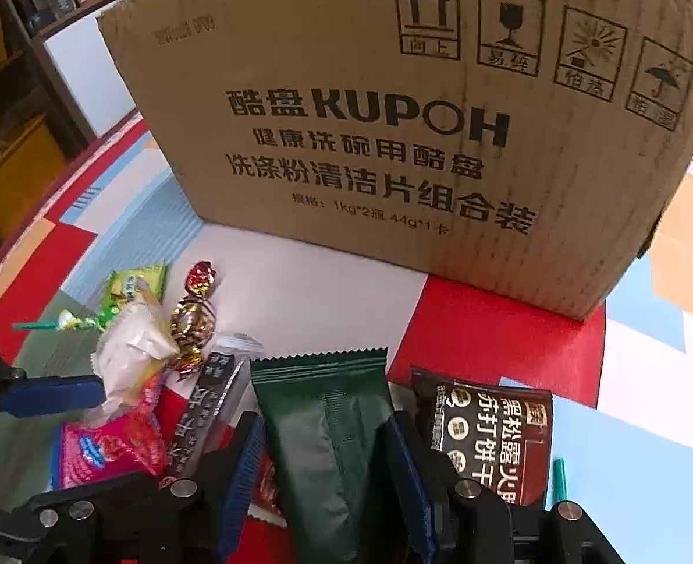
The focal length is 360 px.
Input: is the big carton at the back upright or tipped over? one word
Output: upright
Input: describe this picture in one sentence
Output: A gripper's fingers are around a dark green packet on a colourful patterned surface, with assorted wrapped sweets and snack packets nearby and a KUPOH cardboard box behind.
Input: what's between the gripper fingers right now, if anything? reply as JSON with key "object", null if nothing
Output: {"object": "dark green packet"}
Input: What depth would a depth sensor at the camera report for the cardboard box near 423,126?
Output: Depth: 10.5 centimeters.
